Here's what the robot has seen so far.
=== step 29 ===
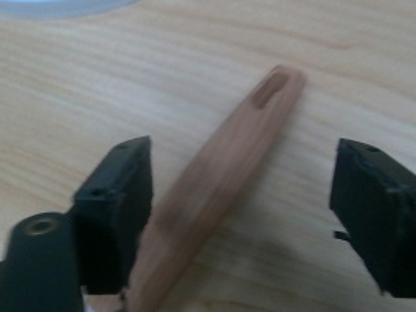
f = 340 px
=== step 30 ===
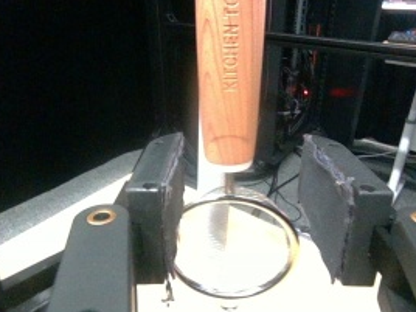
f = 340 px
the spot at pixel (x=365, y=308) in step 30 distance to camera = 408 mm
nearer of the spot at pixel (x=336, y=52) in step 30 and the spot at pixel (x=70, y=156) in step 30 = the spot at pixel (x=336, y=52) in step 30
